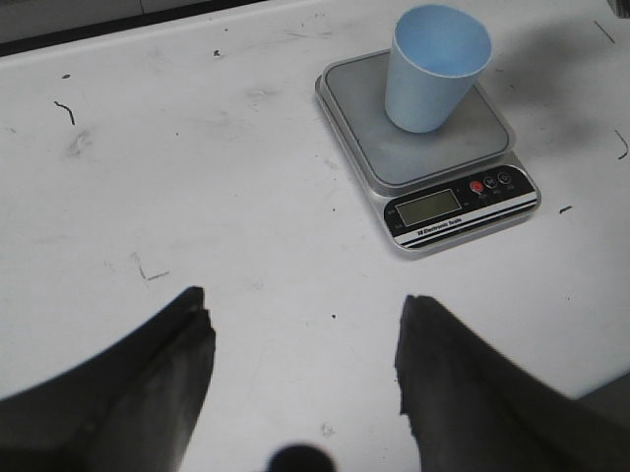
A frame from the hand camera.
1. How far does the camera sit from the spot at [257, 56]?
50.8 centimetres
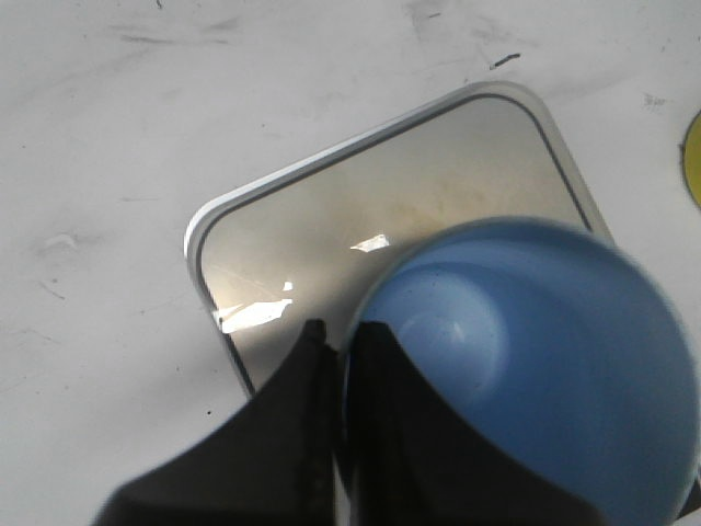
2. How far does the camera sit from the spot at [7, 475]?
21.4 centimetres
